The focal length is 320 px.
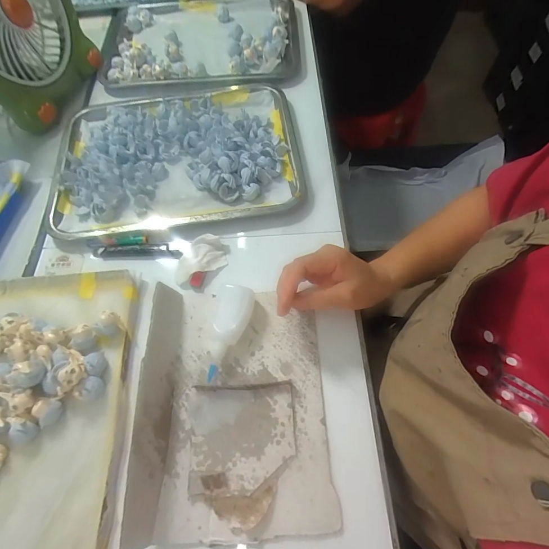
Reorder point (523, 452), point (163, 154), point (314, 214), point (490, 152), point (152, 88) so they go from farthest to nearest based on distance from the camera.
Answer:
point (490, 152)
point (152, 88)
point (163, 154)
point (314, 214)
point (523, 452)

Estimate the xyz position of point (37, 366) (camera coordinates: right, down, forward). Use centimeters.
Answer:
(-24.1, 9.4, 32.7)

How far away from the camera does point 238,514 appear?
0.934 ft

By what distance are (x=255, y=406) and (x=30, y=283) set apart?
12.15 inches

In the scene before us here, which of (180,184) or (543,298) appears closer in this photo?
(543,298)

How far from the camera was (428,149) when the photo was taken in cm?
81.9

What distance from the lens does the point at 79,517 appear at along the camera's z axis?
11.46 inches

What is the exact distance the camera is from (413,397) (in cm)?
27.3

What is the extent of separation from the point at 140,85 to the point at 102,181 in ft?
0.696

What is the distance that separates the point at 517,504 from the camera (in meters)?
0.190

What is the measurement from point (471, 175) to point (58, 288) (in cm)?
93.5

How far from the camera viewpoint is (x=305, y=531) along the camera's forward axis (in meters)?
0.280

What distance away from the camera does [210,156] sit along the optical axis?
0.457m

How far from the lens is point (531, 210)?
25.4 cm

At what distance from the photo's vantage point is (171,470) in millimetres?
304

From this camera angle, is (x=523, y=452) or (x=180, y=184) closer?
(x=523, y=452)

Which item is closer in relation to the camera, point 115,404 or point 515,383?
point 515,383

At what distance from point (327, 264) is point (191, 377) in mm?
186

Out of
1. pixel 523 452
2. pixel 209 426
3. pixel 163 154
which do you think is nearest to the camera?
pixel 523 452

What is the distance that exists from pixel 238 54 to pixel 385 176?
49.1cm

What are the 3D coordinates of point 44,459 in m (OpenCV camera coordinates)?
(-0.227, 0.183, 0.317)

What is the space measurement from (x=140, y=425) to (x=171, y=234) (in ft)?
0.756

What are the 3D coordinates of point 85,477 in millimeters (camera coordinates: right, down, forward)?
(-181, 194, 307)
